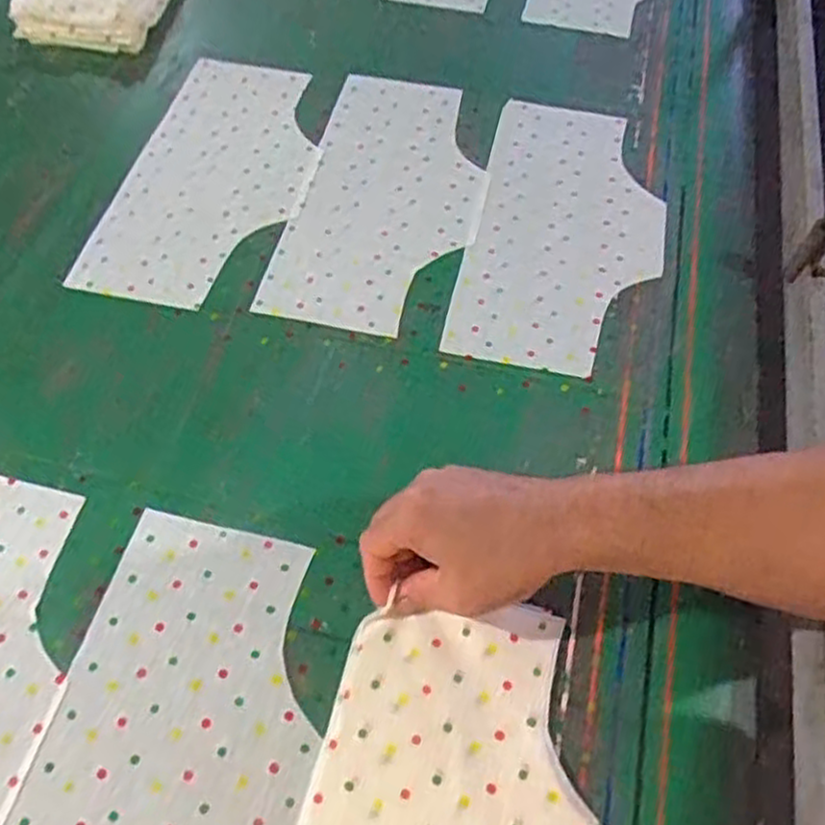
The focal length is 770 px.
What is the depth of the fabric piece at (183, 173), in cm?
71.8
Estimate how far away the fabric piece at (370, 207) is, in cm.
70.1
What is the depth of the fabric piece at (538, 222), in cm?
67.7
